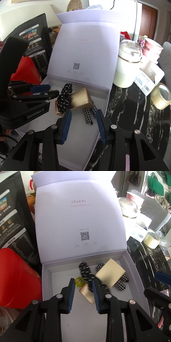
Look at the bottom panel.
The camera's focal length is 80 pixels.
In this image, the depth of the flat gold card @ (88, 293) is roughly 155 mm.
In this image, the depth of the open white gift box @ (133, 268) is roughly 180 mm.
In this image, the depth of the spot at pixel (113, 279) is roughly 153 mm.
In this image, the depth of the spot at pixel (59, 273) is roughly 215 mm.
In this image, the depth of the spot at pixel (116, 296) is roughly 184 mm.
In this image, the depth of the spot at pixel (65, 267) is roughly 204 mm.
